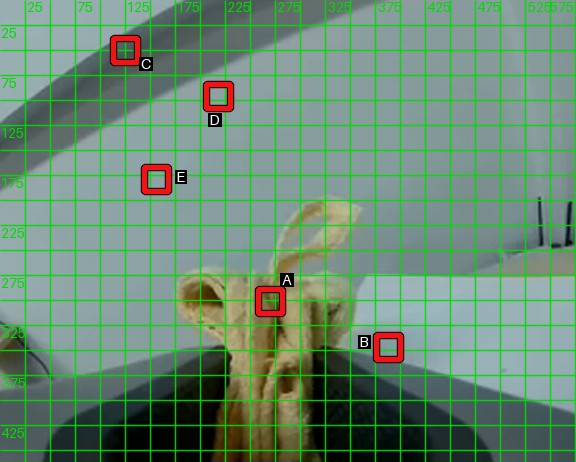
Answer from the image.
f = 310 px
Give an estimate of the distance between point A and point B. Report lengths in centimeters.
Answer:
13.6 centimeters
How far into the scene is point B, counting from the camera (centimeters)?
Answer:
20.6 centimeters
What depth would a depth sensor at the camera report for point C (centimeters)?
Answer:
75.6 centimeters
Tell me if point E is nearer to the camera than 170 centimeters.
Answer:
yes
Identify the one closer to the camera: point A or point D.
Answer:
point A
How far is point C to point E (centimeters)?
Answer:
41.2 centimeters
